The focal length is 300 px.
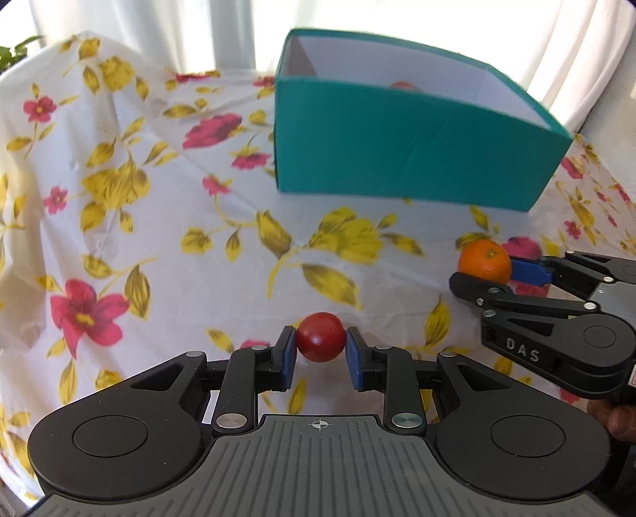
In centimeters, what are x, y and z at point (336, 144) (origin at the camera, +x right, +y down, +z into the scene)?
(1.4, -9.0, 21.5)

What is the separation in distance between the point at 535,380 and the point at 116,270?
0.345 meters

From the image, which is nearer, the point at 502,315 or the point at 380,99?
the point at 502,315

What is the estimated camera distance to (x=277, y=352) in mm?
104

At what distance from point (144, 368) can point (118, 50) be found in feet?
1.311

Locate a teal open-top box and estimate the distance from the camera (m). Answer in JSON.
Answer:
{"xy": [402, 159], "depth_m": 0.226}

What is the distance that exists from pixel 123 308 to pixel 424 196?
275 millimetres

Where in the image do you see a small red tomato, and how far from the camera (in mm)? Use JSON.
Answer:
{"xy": [320, 342], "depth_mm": 138}

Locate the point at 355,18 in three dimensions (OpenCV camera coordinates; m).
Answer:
(0.058, -0.382, 0.348)

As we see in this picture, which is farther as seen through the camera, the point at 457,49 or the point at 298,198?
the point at 457,49

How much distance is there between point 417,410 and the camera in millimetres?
64

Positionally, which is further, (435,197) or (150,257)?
(435,197)

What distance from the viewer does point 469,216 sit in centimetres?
26.1

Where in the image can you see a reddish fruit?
(404, 86)

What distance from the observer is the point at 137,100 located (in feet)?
0.912

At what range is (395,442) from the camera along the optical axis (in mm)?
54

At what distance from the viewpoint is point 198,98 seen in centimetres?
34.9

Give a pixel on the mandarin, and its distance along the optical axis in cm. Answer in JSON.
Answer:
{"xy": [484, 261], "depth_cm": 17.7}

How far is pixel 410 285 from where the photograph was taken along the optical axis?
21.4 cm

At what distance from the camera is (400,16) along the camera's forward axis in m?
0.342

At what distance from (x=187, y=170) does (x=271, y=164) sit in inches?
3.27
